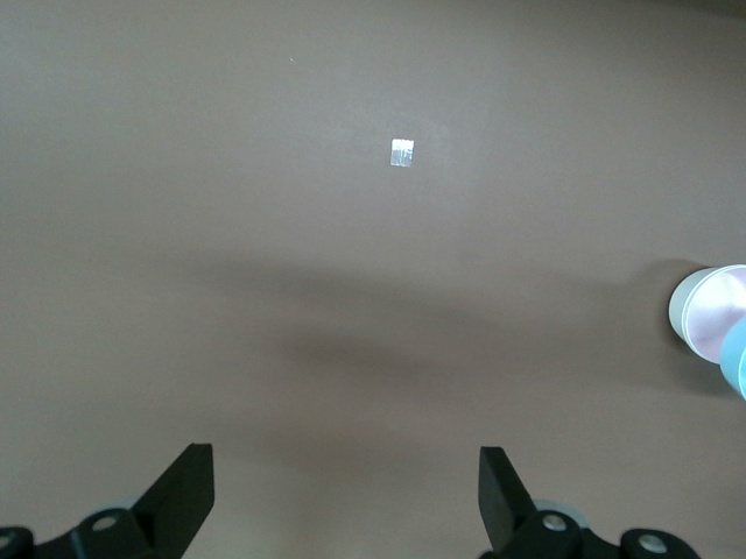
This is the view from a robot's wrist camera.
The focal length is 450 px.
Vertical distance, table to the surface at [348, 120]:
0.0in.
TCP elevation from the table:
15.9in.
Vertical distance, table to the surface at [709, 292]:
1.5in.
